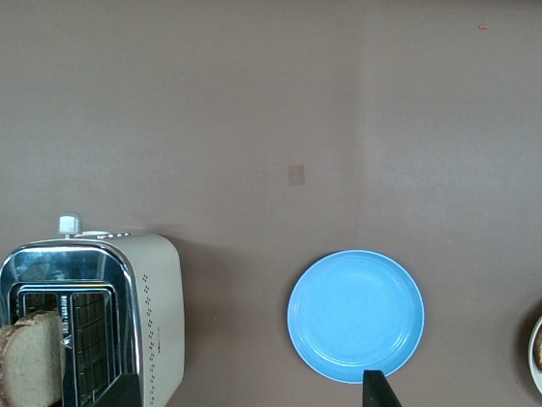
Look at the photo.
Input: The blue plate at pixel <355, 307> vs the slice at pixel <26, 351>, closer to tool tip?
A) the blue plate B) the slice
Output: B
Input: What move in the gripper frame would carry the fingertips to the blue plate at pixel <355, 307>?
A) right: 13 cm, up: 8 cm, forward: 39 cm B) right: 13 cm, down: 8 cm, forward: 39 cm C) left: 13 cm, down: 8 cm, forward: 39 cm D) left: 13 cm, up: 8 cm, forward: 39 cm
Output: B
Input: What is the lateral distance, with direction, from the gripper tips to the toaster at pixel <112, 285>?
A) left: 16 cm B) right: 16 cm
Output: A
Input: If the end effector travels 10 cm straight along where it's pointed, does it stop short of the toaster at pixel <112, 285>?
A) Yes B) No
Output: A
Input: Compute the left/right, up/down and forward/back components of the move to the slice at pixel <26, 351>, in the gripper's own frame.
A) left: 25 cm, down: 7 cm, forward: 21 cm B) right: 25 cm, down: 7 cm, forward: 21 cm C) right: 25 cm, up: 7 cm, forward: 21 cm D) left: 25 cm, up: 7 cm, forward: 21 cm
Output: A
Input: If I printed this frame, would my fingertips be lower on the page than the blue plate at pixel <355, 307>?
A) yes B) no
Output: A
